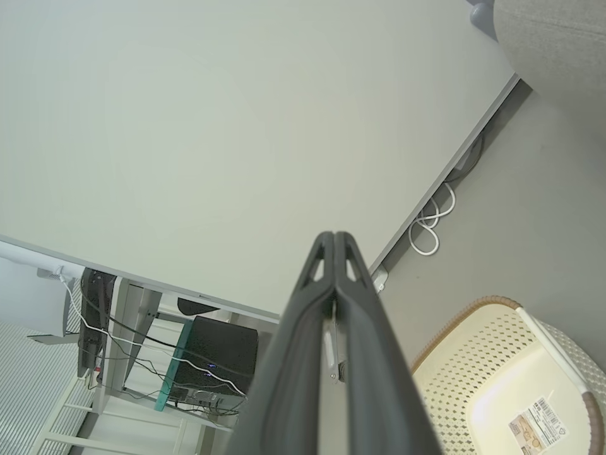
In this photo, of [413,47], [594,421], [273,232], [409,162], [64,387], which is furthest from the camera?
[64,387]

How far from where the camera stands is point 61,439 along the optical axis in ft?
7.520

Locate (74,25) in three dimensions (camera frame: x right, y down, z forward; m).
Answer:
(-0.416, -0.368, 0.580)

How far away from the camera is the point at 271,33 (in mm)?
579

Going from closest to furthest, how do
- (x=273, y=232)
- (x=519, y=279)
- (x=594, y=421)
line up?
(x=594, y=421), (x=519, y=279), (x=273, y=232)

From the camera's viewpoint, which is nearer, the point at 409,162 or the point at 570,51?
the point at 570,51

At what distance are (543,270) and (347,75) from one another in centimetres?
52.3

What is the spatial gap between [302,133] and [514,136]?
0.486 metres

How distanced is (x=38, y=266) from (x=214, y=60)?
78.4cm

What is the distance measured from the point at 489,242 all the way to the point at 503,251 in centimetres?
4.3

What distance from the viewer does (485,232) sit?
63.9 cm

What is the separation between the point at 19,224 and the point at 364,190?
2.887ft

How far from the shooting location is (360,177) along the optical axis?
747 millimetres

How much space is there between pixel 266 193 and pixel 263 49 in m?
0.314

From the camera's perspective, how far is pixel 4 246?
89.2 centimetres

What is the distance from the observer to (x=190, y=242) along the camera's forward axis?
866 mm

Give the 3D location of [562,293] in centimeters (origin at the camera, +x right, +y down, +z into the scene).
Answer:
(41.7, 10.7, 44.6)

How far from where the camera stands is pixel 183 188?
0.771 metres

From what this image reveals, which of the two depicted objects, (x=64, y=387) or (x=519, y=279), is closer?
(x=519, y=279)

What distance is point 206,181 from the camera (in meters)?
0.760

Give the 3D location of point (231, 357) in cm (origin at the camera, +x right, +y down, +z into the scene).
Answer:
(-49.4, 90.6, 220.0)

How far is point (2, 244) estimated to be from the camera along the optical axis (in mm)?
890

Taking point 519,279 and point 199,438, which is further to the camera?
point 199,438
